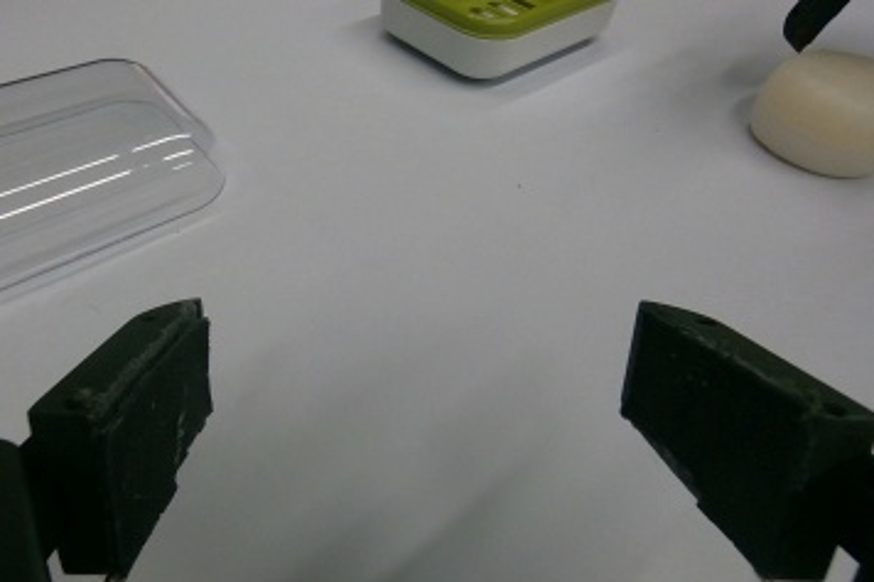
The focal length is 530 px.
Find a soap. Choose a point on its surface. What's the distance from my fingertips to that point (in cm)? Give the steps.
Where the fingertips would meet: pixel (419, 325), depth ~ 11.2 cm
Soap: pixel (821, 116), depth ~ 24.5 cm
Forward = object depth - fingertip depth = 24.5 - 11.2 = 13.3 cm
Right of the fingertips ~ 20.0 cm
Down from the fingertips ~ -8.9 cm
Straight-line distance = sqrt(forward**2 + right**2 + down**2) = sqrt(13.3**2 + 20.0**2 + (-8.9)**2) = 25.6 cm
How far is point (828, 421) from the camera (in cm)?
6.4
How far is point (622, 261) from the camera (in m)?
0.215
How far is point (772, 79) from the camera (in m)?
0.262
